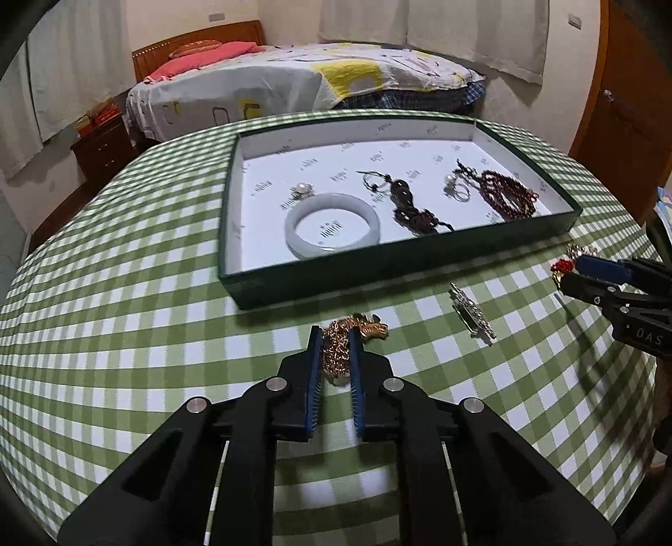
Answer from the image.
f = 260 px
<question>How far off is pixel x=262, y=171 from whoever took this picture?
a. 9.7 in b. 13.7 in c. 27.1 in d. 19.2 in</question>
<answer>a.</answer>
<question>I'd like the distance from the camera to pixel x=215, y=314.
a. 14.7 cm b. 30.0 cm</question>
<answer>a.</answer>
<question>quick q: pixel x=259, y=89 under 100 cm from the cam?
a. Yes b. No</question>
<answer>a.</answer>
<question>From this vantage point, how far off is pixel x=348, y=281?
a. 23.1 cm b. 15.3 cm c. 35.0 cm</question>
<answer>b.</answer>
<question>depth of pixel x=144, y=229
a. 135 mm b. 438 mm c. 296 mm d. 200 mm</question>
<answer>d.</answer>
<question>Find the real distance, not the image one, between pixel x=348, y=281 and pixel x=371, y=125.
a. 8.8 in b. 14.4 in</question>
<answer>a.</answer>
